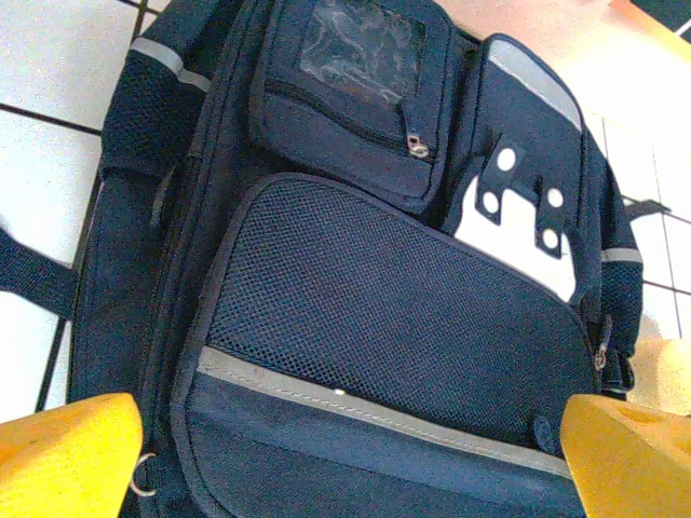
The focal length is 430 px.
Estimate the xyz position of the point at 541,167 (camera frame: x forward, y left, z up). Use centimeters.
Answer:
(30.8, -14.4, 6.8)

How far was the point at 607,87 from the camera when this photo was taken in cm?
46.5

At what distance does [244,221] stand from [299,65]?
113mm

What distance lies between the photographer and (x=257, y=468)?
0.542 feet

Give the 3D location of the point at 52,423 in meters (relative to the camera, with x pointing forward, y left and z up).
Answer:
(0.075, 0.052, -0.029)

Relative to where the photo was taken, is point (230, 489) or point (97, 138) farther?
point (97, 138)

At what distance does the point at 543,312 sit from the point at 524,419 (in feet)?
0.23

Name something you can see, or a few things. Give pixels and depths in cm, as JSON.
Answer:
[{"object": "small zipped pocket", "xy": [346, 108], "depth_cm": 25.2}]

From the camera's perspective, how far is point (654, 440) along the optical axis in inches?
2.80

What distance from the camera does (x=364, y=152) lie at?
24.4 centimetres

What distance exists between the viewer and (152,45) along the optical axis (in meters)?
0.23

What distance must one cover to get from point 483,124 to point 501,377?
167 mm

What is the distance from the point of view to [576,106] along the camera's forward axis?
1.141 ft

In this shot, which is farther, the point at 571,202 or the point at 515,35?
the point at 515,35

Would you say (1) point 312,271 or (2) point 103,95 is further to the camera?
(2) point 103,95

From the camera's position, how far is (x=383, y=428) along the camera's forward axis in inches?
7.17

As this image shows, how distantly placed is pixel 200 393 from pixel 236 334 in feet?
0.09

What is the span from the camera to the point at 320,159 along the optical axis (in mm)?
232
